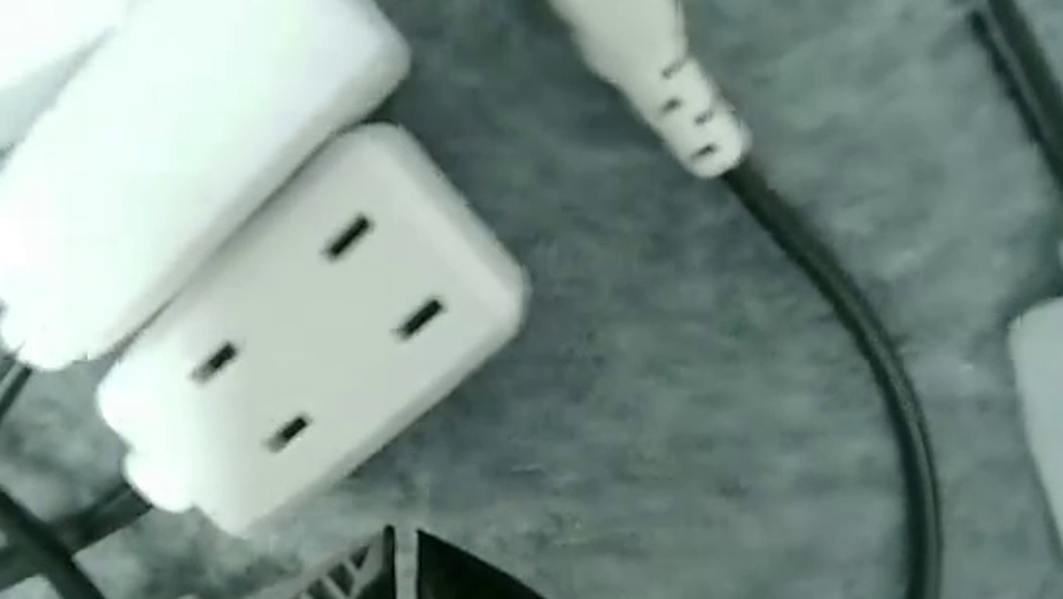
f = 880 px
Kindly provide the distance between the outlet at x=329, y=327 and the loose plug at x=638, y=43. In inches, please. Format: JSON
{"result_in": 1.7}
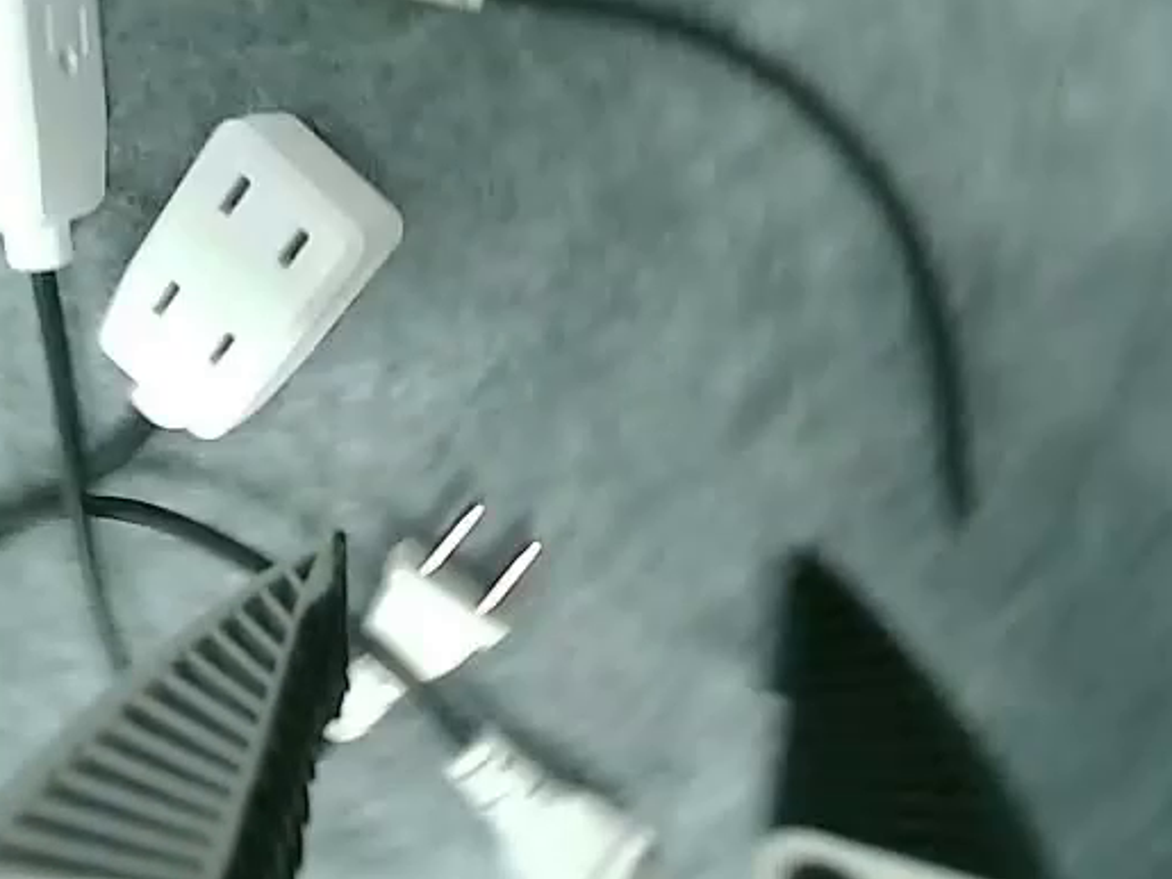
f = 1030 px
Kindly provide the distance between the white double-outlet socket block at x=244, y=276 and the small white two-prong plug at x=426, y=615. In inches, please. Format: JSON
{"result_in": 2.6}
